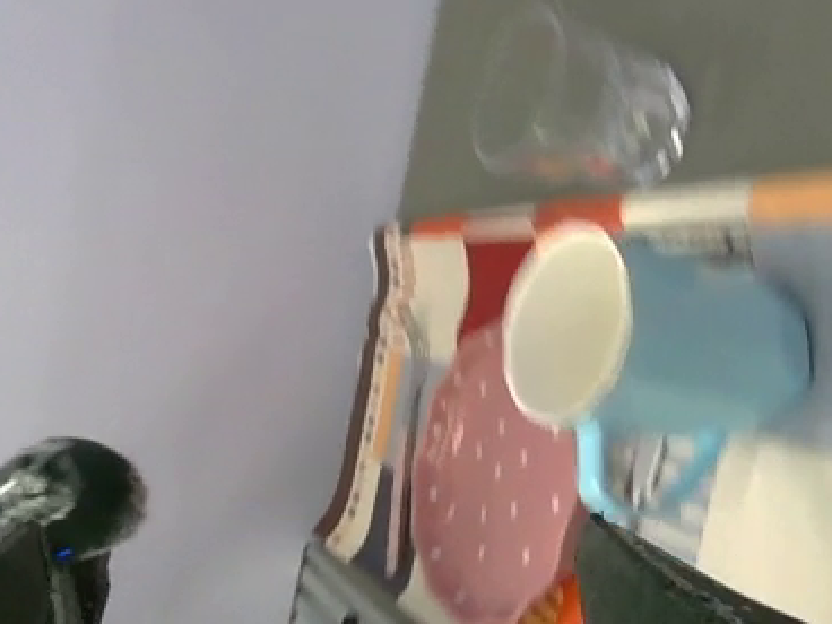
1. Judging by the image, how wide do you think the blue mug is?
~0.115m
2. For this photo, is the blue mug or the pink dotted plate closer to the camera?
The blue mug
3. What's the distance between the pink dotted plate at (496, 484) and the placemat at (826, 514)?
~0.239m
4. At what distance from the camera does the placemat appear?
~0.358m
